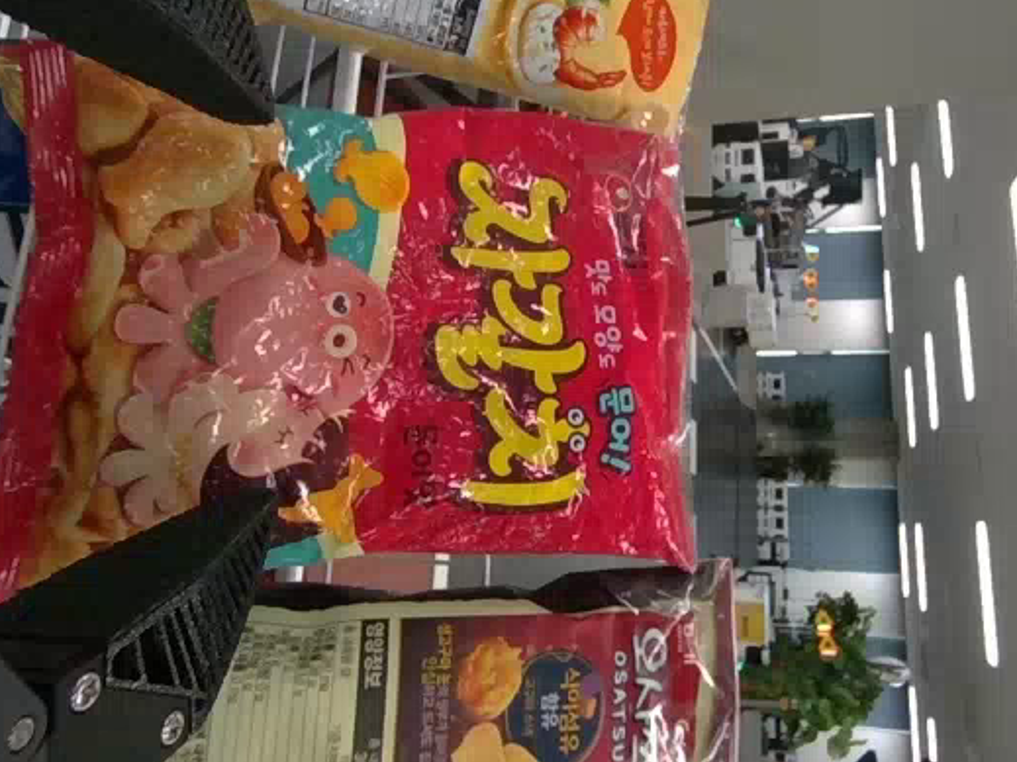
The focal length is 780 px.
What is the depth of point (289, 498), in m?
0.235
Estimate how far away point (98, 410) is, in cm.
22.3
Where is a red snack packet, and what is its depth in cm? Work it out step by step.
Location: (414, 322)
Edges: (18, 330), (688, 320)
Size in pixels = sqrt((688 - 18)^2 + (330 - 320)^2) = 670 px
Real size: about 22.4 cm
Distance = focal length * real size / size in pixels = 780 * 22.4 / 670 = 26.1 cm
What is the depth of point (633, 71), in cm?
33.2
